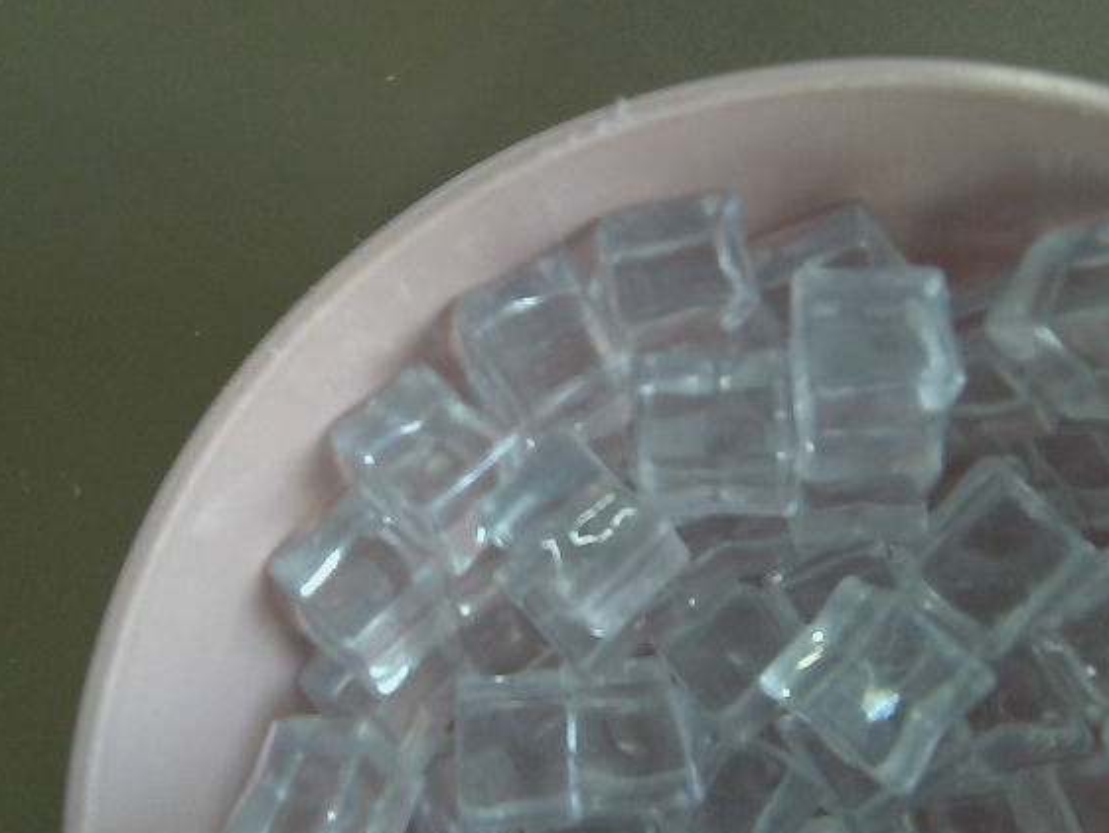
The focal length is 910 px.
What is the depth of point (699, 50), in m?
0.215
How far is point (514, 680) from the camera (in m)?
0.151
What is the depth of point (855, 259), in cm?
13.7
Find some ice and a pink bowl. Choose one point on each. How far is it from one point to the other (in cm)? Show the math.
Ice: at (591, 555), depth ≈ 13.9 cm
Pink bowl: at (967, 156), depth ≈ 12.4 cm
Offset in the image plane ≈ 7.5 cm
Depth offset = 13.9 - 12.4 = 1.5 cm
Total distance = √(offset in the image plane² + depth offset²) = √(7.5² + 1.5²) = 7.6 cm
